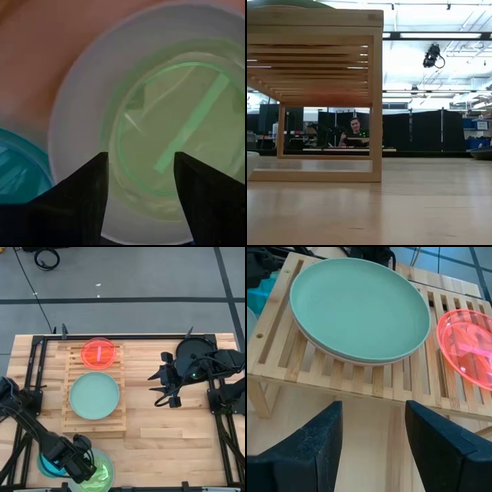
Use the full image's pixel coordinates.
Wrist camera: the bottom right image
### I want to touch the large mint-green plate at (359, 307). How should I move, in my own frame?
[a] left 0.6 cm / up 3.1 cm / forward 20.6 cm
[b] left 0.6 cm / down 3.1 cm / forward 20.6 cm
[a]

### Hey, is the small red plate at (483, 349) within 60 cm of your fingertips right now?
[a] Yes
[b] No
[a]

